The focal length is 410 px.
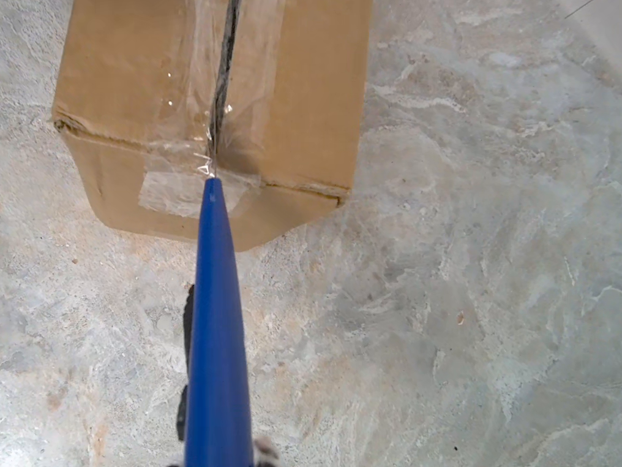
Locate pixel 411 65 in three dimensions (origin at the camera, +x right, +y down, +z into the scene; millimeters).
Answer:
(84, -142, 421)

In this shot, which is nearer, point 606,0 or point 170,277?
point 170,277

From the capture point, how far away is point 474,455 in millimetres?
388

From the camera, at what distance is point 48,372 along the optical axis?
0.832ft

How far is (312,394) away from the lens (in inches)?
13.17

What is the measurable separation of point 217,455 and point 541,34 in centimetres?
52.4

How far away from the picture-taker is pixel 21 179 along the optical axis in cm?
26.3

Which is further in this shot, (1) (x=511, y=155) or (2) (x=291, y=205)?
(1) (x=511, y=155)

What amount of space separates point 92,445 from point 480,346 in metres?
0.333

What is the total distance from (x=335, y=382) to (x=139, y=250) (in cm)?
18.6

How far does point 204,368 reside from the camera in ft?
0.300

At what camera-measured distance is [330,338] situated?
1.141ft

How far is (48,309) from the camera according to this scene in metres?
0.259

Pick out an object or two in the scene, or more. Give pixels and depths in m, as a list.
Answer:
- box (147,48): 0.158 m
- blue utility knife (217,342): 0.096 m

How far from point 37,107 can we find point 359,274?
28.6 centimetres

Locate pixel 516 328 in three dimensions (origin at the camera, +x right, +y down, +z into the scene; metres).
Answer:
(0.176, 0.082, 0.425)

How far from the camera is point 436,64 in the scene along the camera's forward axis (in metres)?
0.432

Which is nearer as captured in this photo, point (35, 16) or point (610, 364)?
point (35, 16)
